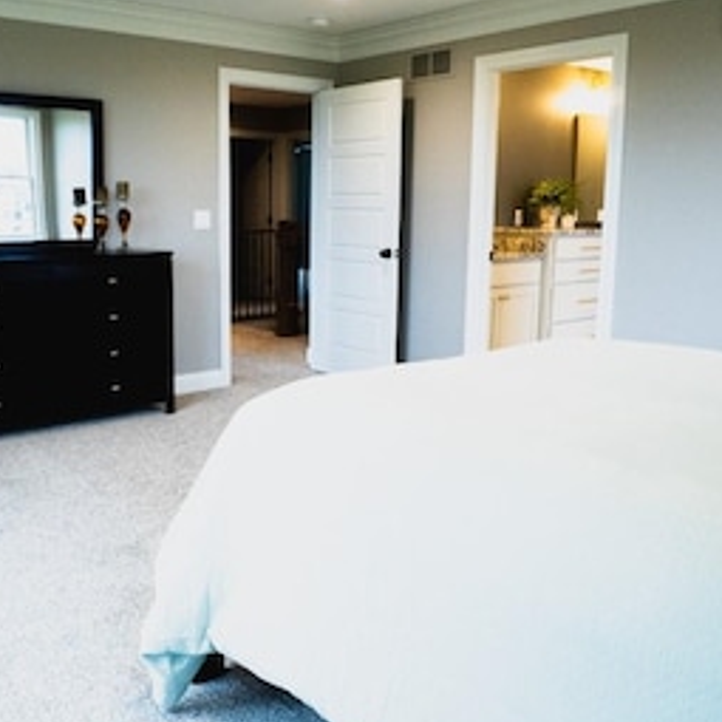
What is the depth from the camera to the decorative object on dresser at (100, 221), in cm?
479.7
